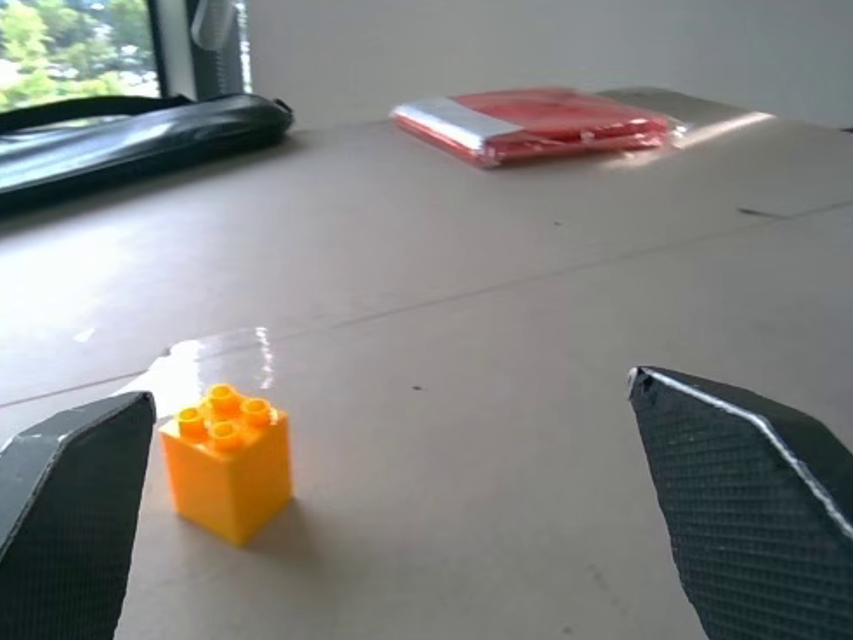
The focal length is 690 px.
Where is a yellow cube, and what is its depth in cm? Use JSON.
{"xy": [226, 446], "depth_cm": 21.2}
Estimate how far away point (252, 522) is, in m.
0.225
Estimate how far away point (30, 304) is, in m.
0.394
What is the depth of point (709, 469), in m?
0.082
